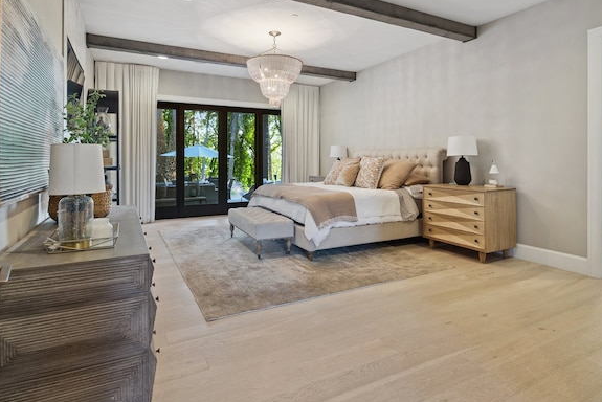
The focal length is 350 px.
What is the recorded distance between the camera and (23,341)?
1.12 meters

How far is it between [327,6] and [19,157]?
9.13ft

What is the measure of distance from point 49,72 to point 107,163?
161cm

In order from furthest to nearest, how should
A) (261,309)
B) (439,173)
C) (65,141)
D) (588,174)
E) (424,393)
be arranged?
(439,173) → (588,174) → (261,309) → (65,141) → (424,393)

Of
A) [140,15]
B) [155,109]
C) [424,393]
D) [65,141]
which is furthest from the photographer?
[155,109]

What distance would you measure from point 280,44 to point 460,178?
9.60ft

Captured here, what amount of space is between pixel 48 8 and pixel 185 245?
2887 millimetres

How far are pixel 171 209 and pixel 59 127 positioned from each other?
451 centimetres

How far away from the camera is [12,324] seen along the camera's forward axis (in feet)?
3.61

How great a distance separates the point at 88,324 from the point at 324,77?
581 centimetres

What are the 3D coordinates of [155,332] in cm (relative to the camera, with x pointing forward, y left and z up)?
(220, 91, -82)

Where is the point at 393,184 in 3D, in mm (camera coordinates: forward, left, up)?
(4560, -1202, 215)

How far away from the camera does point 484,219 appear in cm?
357

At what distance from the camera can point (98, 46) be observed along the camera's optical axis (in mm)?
4378

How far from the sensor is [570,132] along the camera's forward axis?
333 centimetres

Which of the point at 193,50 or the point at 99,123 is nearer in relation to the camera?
the point at 99,123

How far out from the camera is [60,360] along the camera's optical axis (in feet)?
3.88

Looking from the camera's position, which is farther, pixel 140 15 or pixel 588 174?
pixel 140 15

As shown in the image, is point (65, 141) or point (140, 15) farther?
point (140, 15)

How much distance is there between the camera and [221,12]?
370 cm

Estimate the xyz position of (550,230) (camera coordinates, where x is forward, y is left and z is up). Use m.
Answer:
(3.57, -2.52, -0.30)

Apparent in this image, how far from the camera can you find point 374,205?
4.13m

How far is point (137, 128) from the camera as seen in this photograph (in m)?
5.83
